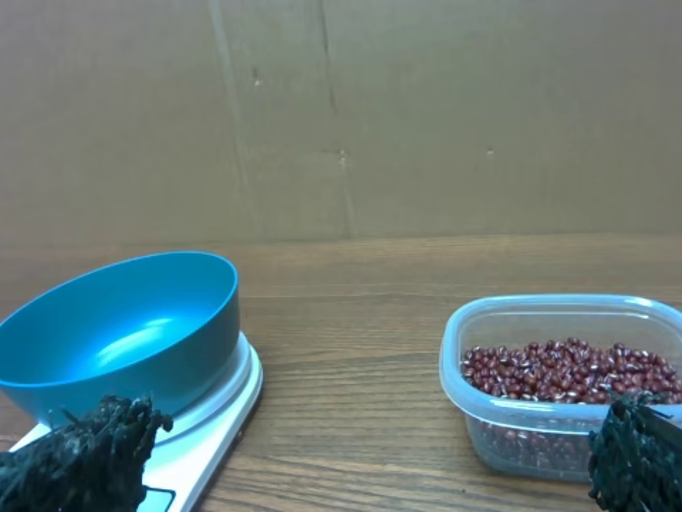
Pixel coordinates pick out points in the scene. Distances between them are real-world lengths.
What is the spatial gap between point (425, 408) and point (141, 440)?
0.915 feet

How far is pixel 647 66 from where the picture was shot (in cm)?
47.3

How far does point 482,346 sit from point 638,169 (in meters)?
0.35

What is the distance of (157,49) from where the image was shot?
2.019 feet

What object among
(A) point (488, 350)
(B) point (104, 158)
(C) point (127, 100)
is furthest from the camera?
(B) point (104, 158)

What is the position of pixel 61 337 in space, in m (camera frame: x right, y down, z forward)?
(-0.219, 0.065, 0.382)

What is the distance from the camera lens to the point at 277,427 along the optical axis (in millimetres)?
351

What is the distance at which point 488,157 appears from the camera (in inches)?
22.10

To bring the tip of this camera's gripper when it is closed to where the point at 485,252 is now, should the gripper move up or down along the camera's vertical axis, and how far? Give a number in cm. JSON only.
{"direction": "up", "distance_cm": 3.9}

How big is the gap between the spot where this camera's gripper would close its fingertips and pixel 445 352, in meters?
0.20

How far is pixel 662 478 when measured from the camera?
0.237ft

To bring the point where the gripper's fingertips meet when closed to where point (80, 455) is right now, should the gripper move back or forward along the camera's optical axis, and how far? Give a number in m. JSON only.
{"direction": "back", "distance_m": 0.018}

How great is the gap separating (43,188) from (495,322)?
0.73m

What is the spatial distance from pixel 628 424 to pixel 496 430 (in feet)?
0.60

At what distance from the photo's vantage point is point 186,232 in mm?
725

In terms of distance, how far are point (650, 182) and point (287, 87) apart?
1.514 feet

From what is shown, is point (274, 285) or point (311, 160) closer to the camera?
point (274, 285)

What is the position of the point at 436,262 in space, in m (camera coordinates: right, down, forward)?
(0.117, 0.008, 0.552)

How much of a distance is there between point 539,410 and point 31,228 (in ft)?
2.75

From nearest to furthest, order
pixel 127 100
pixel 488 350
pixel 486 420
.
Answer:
pixel 486 420 < pixel 488 350 < pixel 127 100

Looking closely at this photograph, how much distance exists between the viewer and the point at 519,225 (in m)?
0.59

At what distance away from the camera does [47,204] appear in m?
0.77

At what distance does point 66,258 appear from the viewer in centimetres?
74.6

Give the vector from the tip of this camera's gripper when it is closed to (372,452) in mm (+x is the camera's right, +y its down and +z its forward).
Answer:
(15, 100, 219)

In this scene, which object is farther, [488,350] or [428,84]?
[428,84]

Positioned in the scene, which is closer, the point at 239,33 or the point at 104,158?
the point at 239,33

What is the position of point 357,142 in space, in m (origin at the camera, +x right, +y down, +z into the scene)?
(0.023, -0.147, 0.598)
